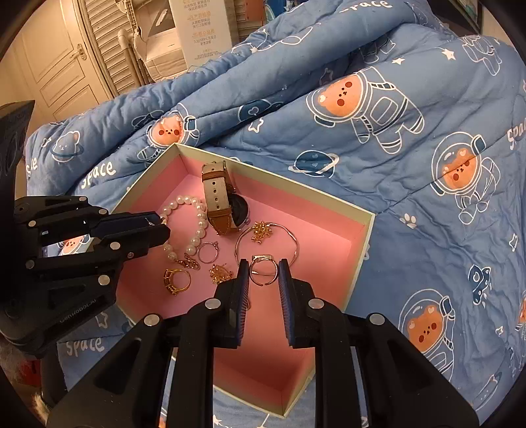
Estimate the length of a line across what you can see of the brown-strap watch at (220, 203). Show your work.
Actual span ≈ 5.6 cm
Edges: (215, 162), (225, 234)
Span in the image = √((225 - 215)² + (234 - 162)²) = 73 px
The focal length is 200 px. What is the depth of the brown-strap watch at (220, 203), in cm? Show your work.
Depth = focal length × actual span / span in the image = 200 × 5.6 / 73 = 15.3 cm
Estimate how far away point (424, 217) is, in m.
0.163
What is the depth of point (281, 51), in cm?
15.6
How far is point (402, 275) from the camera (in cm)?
14.5
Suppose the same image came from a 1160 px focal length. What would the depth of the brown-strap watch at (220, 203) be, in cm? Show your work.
Depth = focal length × actual span / span in the image = 1160 × 5.6 / 73 = 89.0 cm
